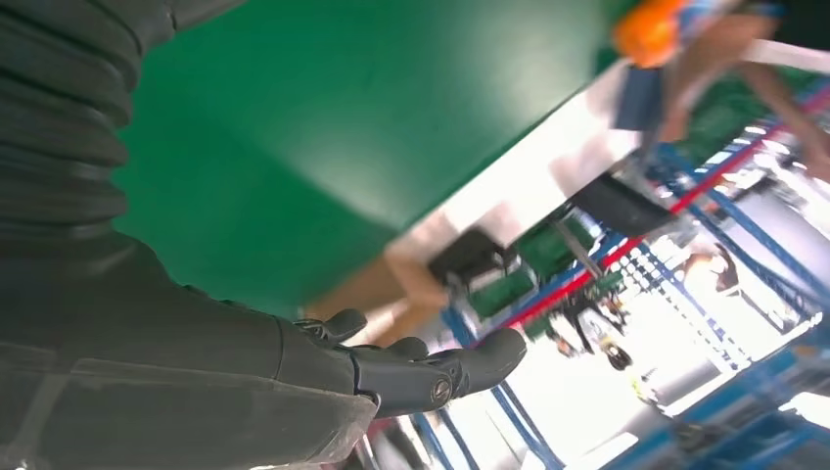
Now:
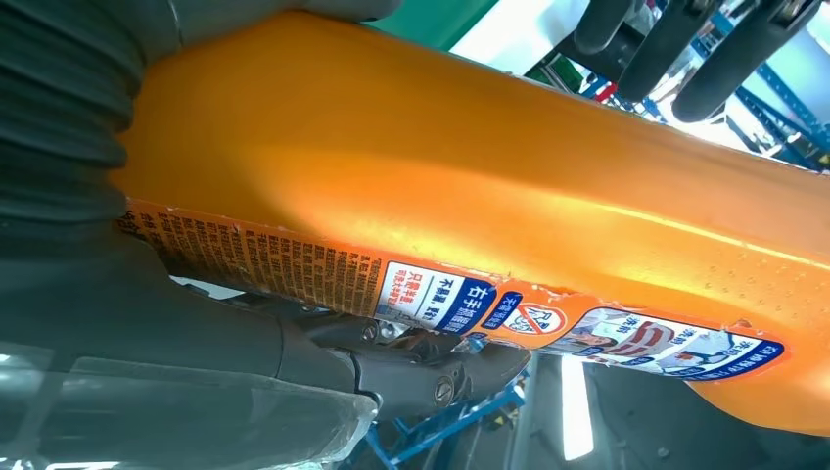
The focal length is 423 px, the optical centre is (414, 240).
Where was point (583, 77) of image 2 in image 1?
[595, 238]
